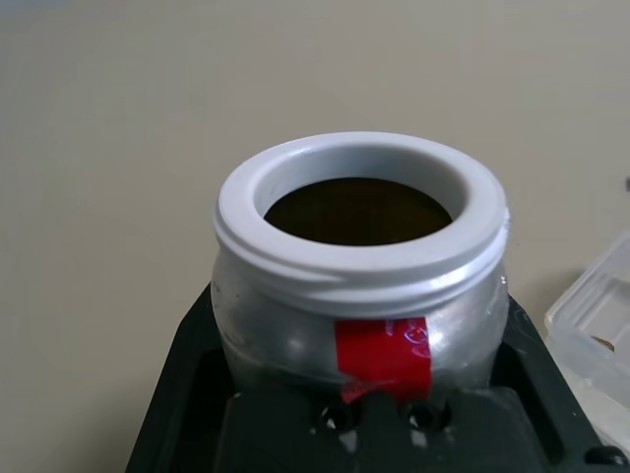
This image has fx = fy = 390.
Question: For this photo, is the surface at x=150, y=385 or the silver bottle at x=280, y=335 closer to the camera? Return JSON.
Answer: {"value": "silver bottle at x=280, y=335"}

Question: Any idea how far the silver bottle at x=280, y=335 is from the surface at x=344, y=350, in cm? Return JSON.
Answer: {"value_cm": 1.2}

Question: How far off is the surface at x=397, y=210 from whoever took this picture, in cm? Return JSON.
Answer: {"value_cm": 10.0}

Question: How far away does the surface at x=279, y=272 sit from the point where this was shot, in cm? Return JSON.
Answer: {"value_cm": 6.5}

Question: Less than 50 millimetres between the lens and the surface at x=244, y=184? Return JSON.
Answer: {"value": false}

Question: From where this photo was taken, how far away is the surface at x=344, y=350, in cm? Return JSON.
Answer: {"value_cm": 6.6}

